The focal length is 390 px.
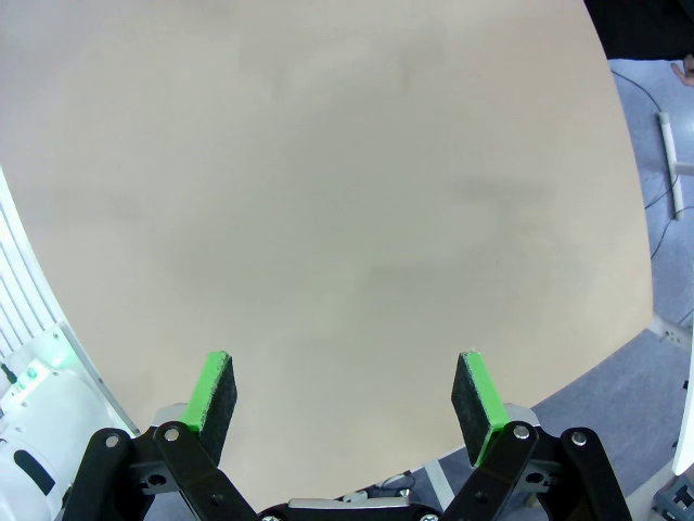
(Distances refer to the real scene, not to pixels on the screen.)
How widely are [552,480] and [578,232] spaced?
0.332 meters

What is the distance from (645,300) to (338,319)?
382 mm

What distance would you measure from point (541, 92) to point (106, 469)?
1.300ft

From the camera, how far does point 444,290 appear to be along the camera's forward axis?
341 mm

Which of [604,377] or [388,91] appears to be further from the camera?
[604,377]

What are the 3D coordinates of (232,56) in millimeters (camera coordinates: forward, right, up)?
(269, -92, 167)

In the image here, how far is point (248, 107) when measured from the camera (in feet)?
0.923

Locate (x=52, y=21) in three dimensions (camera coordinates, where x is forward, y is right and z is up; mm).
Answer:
(228, -271, 226)

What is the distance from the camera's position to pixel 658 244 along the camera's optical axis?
139.9 centimetres

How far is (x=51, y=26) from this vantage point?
22.9cm

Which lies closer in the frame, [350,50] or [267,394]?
[350,50]

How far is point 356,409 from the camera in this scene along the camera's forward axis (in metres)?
0.359

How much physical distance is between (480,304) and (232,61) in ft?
0.993

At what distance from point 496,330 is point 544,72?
0.837ft

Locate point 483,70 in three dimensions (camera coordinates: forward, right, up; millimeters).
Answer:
(298, 117, 173)

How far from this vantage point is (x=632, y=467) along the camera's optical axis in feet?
5.869

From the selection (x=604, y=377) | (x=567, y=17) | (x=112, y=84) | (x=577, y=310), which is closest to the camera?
(x=112, y=84)

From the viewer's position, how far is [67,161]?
266 mm

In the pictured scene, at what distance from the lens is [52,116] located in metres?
0.253

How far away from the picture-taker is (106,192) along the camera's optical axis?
0.279 meters

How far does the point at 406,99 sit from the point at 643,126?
1.616 meters

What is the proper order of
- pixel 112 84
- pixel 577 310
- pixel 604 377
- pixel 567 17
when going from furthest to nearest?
pixel 604 377, pixel 577 310, pixel 567 17, pixel 112 84

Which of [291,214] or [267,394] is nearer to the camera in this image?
[291,214]
